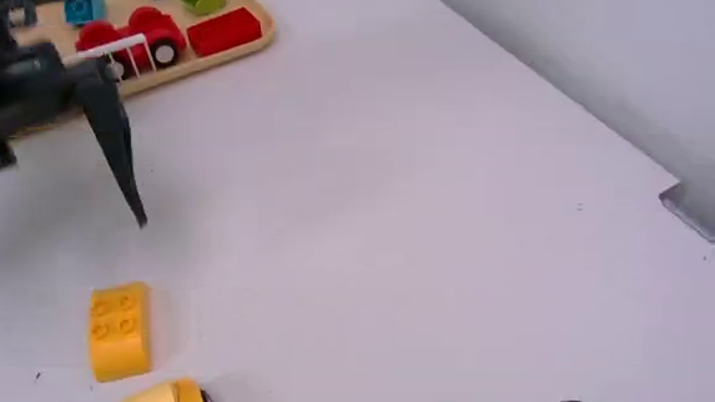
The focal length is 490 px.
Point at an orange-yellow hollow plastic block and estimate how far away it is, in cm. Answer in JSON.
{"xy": [120, 353], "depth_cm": 28.9}
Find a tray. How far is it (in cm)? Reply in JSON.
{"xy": [54, 29], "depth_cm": 50.5}
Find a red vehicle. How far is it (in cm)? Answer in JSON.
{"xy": [159, 28], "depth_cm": 45.2}
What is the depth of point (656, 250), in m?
0.340
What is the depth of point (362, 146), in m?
0.403
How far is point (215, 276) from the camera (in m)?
0.338
